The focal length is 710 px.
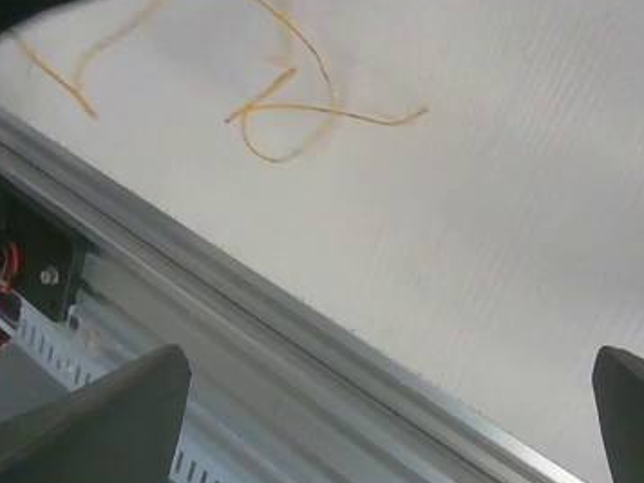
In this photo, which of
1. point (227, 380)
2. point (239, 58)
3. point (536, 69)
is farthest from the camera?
point (227, 380)

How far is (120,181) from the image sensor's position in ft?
1.593

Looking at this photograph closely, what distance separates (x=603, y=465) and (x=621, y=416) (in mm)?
210

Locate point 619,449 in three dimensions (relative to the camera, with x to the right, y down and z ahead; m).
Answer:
(0.056, 0.039, 0.127)

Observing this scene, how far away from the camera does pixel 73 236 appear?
1.658ft

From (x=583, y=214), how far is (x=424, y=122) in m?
0.091

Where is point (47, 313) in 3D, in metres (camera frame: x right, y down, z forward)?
(-0.196, 0.053, 0.526)

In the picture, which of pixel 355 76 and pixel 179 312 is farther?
pixel 179 312

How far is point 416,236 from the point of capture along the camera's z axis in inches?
14.03

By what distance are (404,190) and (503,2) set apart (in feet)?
0.328

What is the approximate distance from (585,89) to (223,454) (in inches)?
12.17

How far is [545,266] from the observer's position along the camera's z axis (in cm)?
31.8

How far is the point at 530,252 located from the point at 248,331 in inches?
7.37

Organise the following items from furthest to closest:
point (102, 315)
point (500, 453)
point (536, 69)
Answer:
point (102, 315) > point (500, 453) > point (536, 69)

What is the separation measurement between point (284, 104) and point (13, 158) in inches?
10.20

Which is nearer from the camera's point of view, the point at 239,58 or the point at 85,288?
the point at 239,58

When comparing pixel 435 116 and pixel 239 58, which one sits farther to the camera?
pixel 239 58

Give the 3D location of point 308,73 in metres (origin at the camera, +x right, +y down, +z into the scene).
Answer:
(-0.006, -0.090, 0.386)

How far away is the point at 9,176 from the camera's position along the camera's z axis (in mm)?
551

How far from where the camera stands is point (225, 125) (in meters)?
0.425

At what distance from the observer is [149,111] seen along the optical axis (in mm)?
462

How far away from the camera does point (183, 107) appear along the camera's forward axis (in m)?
0.443

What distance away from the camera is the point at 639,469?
0.115m
